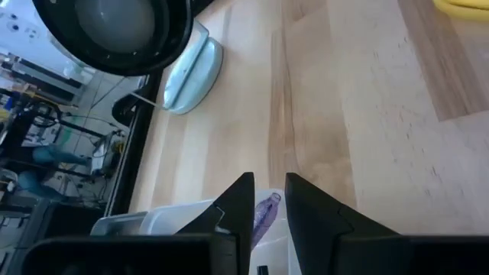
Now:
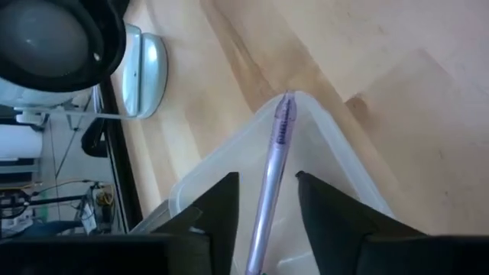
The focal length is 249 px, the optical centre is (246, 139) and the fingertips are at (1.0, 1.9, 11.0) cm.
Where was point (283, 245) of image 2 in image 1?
out of view
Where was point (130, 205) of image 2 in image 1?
[125, 182]
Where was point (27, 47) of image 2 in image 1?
[98, 19]
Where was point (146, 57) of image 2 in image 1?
[202, 59]
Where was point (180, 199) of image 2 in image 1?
[155, 224]
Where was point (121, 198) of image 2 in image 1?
[121, 172]
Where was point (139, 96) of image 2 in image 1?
[179, 92]
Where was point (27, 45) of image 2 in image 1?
[99, 17]
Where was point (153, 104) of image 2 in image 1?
[188, 105]
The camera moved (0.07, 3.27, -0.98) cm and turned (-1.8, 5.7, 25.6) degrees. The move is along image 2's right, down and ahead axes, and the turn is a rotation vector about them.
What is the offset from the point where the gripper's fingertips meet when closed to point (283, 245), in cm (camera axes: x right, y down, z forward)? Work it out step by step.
Same point in image 1: out of view, so can't triangulate
Estimated depth ~ 16.1 cm
Right of the camera = (x - centre x) * depth / focal length = (283 - 246) * 16.1 / 249 = 2.4 cm
Down from the camera = (y - centre y) * depth / focal length = (245 - 139) * 16.1 / 249 = 6.9 cm
Offset = (right, down, depth) - fingertips = (2.4, 6.9, 16.1) - (1.0, 1.9, 11.0) = (1.4, 5.0, 5.1) cm
Is that point where the fingertips would close? no
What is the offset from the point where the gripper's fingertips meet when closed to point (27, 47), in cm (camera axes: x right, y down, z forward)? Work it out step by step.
Same point in image 1: (98, 19)
Lens distortion: small
With the camera's turn undone = (98, 19) rotated by (1.8, -5.7, -25.6) degrees = (17, 89)
Shift in y = 89 - 47 = 42 px
Pixels from centre = 89 - 139 = -50 px
Depth = (focal length * move down - pixels from centre * move ahead) / shift = (249 * 3.27 - (-50) * (-0.98)) / 42 = (814.23 - 49) / 42 = 765.23 / 42 = 18.2 cm
Right of the camera ~ -16.3 cm
Down from the camera ~ -6.8 cm
Offset = (right, down, depth) - fingertips = (-16.3, -6.8, 18.2) - (1.0, 1.9, 11.0) = (-17.3, -8.7, 7.2) cm
Is that point where the fingertips would close? no
